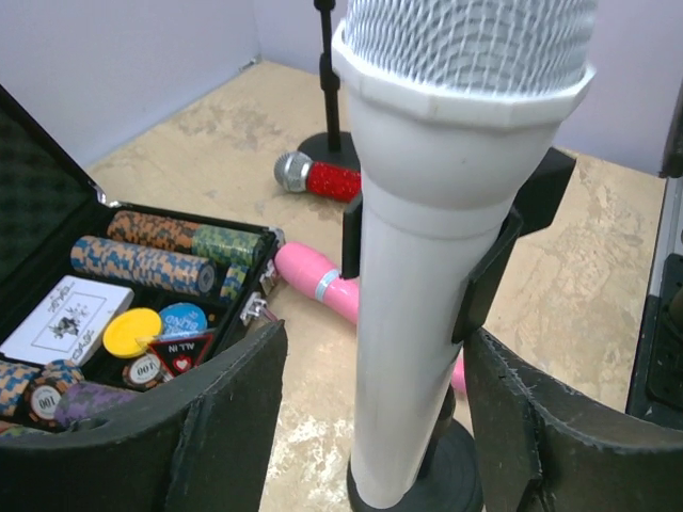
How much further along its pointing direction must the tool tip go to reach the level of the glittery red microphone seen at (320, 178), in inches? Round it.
14in
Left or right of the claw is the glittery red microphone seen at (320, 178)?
Left
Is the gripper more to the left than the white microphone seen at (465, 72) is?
Yep
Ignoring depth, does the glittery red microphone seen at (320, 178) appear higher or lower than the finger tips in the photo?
Higher
